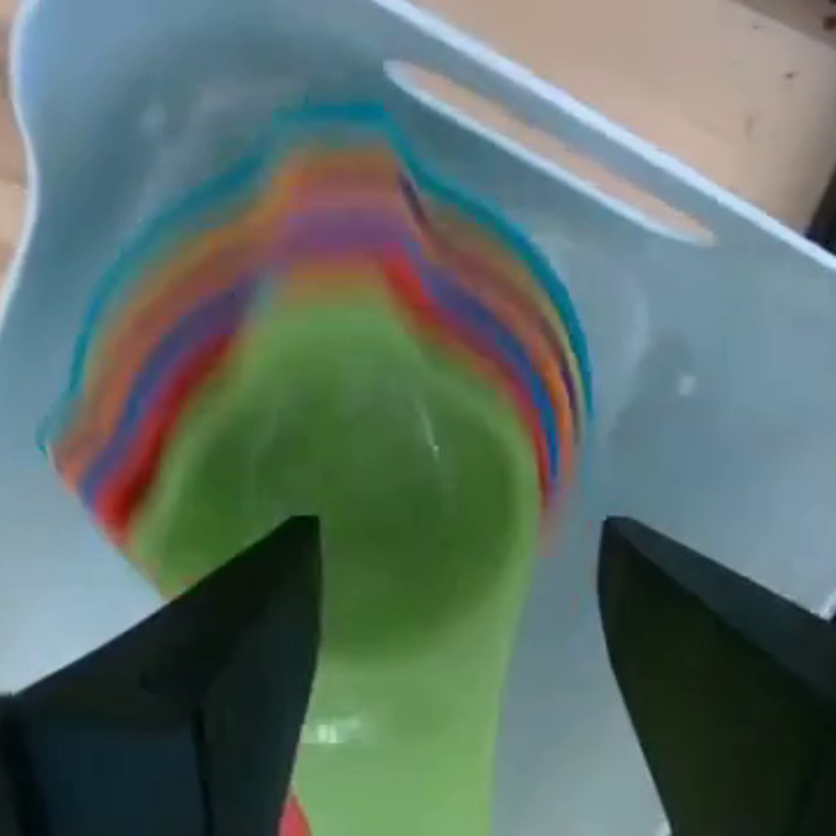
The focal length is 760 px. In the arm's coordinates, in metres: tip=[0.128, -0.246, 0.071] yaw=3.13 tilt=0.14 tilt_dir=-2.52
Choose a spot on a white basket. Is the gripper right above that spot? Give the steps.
White basket: at (737, 340)
Spot straight below the gripper: (449, 517)
Error right in the image ≈ 0.076 m
Error up in the image ≈ 0.019 m
Image right, in the arm's axes = (cos(yaw), sin(yaw)) = (cos(3.13), sin(3.13)) = (-1.000, 0.012)
Image up, in the arm's axes = (-sin(yaw), cos(yaw)) = (-0.012, -1.000)
Move = error right · image right + error up · image up = 0.076 · (-1.000, 0.012) + 0.019 · (-0.012, -1.000) = (-0.076, -0.018) m
New position = tip + move = (0.128, -0.246) + (-0.076, -0.018) = (0.052, -0.264) m
Distance to move = √((-0.076)² + (-0.018)²) = 0.078 m
Lined up (within 0.02 m)? 0.078 ≥ 0.02, so no
